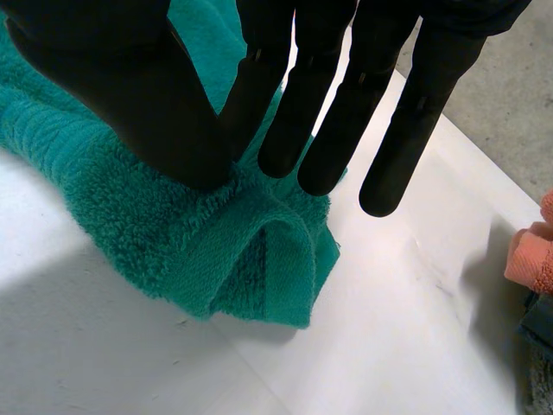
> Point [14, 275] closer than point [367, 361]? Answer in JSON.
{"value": true}
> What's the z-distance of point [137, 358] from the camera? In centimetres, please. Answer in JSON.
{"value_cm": 12.6}
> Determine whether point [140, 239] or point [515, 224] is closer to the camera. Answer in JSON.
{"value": "point [140, 239]"}
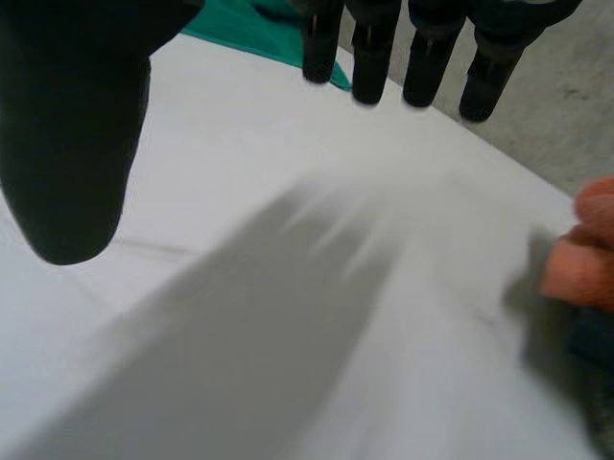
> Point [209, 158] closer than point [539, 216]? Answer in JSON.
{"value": true}
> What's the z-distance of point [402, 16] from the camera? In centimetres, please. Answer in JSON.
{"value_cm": 54.1}
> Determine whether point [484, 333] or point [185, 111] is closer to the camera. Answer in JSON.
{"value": "point [484, 333]"}
